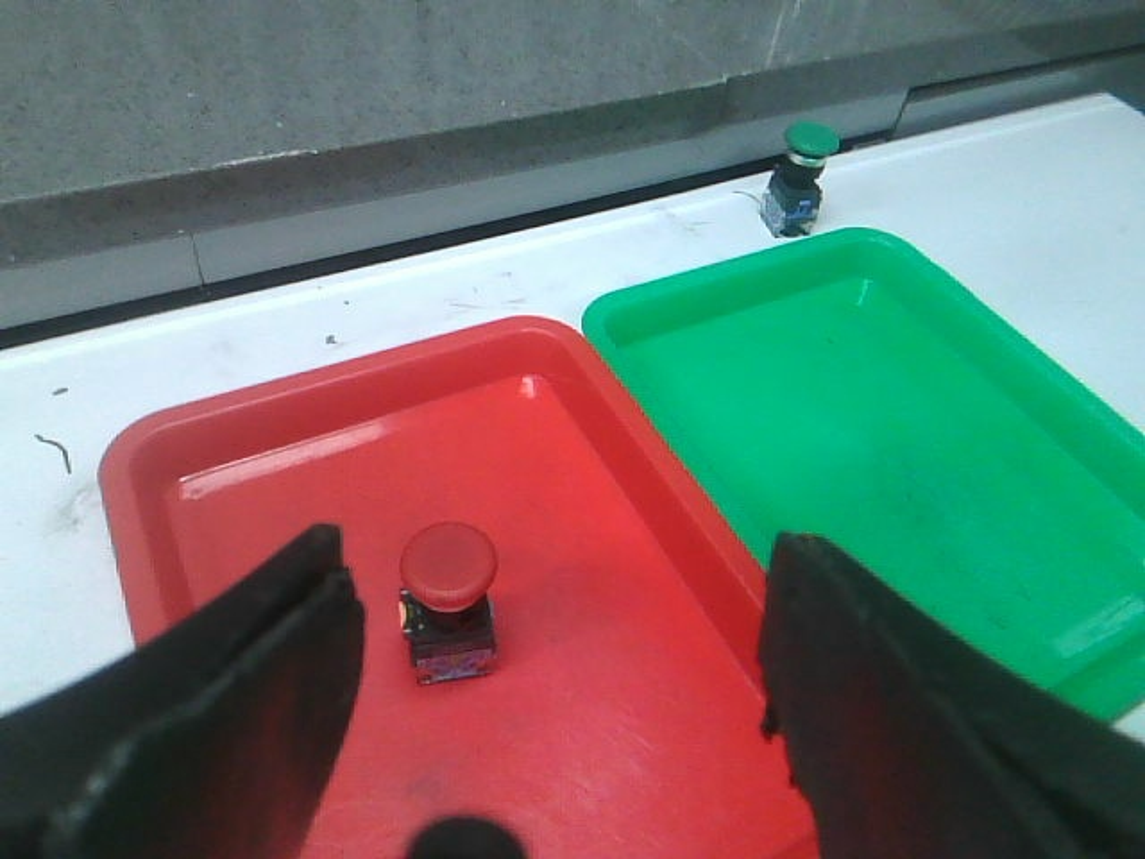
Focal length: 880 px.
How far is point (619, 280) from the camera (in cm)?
60.8
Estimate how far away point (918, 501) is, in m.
0.49
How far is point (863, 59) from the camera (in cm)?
68.1
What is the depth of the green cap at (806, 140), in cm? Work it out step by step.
Actual span ≈ 3.8 cm
Edge pixels: (786, 140), (838, 140)
Apparent span = 838 - 786 = 52 px
Distance from the camera = focal length × actual span / apparent span = 880 × 3.8 / 52 = 64.3 cm
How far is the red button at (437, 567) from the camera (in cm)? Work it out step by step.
Actual span ≈ 3.7 cm
Edge pixels: (401, 567), (496, 567)
Apparent span = 496 - 401 = 95 px
Distance from the camera = focal length × actual span / apparent span = 880 × 3.7 / 95 = 34.3 cm
